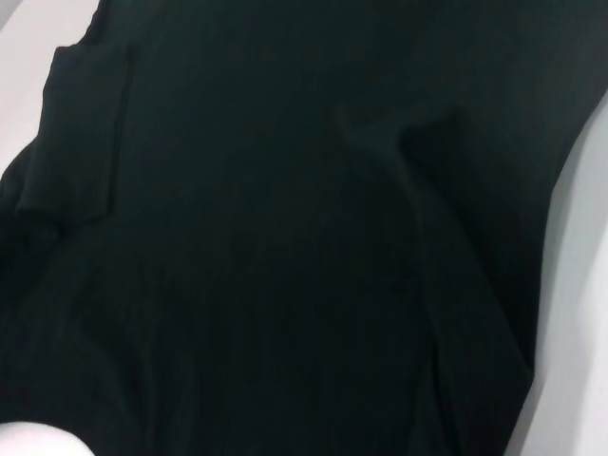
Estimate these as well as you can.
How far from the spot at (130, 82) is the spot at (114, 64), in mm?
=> Roughly 39 mm.
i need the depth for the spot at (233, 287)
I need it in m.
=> I'd say 0.303 m.
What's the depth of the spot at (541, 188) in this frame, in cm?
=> I'd say 23.7 cm.
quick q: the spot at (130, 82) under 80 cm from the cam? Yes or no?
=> yes
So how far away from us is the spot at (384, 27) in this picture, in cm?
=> Approximately 33.0 cm.
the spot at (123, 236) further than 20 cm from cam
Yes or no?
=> yes
